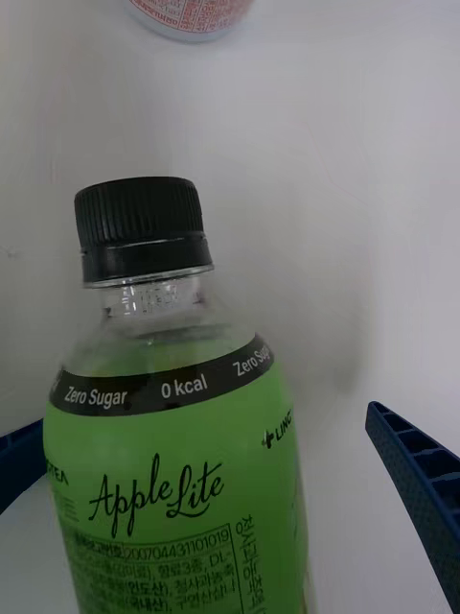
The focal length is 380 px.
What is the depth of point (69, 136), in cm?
11.7
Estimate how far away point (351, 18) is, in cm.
14.3
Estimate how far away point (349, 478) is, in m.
0.163
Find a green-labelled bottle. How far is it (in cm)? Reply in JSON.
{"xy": [177, 480], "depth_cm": 7.0}
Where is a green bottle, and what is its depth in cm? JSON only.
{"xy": [173, 460], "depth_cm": 7.0}
